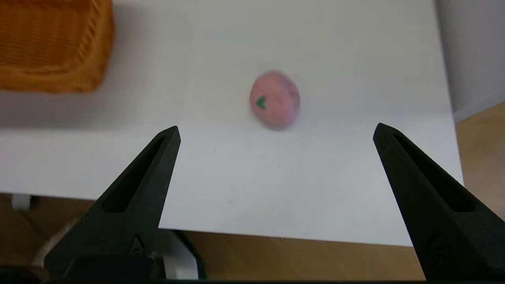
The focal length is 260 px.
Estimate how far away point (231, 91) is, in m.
0.381
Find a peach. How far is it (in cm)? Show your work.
Pixel: (275, 99)
Endpoints: (255, 80), (295, 120)
Span in pixels = √((295 − 255)² + (120 − 80)²) = 57 px
Real span ≈ 7.9 cm
Depth = focal length × real span / span in pixels = 260 × 7.9 / 57 = 36.0 cm
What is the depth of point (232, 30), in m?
0.418
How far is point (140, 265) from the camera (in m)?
0.061
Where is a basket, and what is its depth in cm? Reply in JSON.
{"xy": [55, 43], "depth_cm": 38.6}
